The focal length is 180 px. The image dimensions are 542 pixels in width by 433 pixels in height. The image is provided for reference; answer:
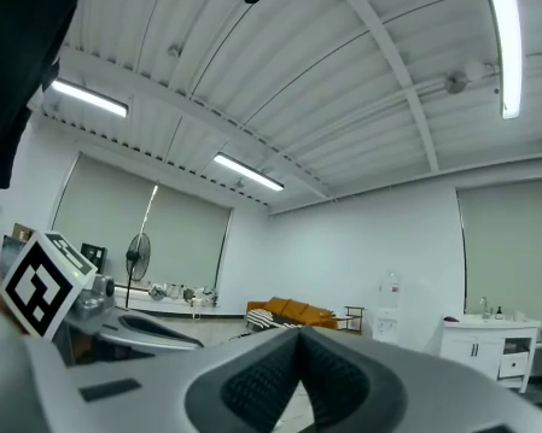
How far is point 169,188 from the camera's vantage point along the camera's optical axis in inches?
147.19

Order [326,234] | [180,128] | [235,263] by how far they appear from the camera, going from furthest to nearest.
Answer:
[235,263] → [326,234] → [180,128]

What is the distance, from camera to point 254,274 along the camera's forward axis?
173.61 inches

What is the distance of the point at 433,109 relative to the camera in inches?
53.19

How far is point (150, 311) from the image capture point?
2.952 meters

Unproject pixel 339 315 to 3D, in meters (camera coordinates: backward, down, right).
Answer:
(-2.573, 1.621, 1.102)

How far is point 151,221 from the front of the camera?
3456 mm

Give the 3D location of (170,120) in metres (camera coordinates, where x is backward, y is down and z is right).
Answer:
(-2.353, -1.372, -1.432)

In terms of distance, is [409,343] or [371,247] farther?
[371,247]

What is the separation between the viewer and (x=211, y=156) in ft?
10.295

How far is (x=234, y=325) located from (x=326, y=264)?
7.305 ft

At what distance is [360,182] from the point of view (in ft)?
9.583

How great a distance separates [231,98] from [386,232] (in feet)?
9.201

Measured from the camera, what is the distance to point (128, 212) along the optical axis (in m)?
3.212

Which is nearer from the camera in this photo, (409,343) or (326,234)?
(409,343)

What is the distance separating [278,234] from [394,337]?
3.364m

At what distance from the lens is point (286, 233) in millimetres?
4296

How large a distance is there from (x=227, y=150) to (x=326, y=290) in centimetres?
290.7

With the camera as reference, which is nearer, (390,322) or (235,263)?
(390,322)

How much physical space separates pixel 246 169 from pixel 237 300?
9.929 ft

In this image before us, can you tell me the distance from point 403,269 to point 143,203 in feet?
15.543

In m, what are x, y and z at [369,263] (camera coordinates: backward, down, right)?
(-2.509, 0.721, 1.535)

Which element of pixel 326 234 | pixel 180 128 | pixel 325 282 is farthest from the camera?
pixel 326 234
